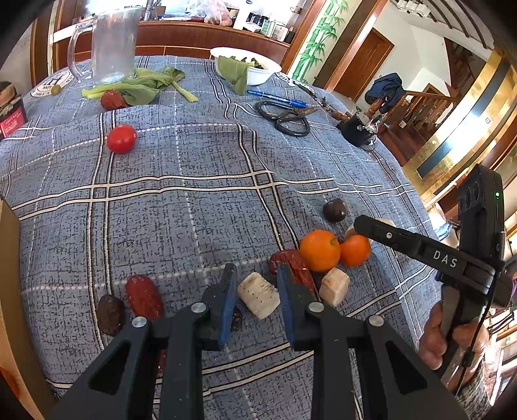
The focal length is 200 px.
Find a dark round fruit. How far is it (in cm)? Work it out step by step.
Location: (335, 210)
Opposite edges: (329, 200), (340, 221)
Size in pixels = √((340 - 329)² + (221 - 200)²) = 24 px
Actual size ≈ 2.5 cm
Depth = focal length × actual size / size in pixels = 200 × 2.5 / 24 = 20.8 cm
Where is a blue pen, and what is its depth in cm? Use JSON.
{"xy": [283, 100], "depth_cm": 32.6}
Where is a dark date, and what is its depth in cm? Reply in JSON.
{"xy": [110, 313], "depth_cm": 8.3}
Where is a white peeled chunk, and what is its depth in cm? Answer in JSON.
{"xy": [258, 299], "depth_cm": 11.5}
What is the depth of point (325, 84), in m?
0.795
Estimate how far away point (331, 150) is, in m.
0.298
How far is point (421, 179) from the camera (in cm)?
144.8
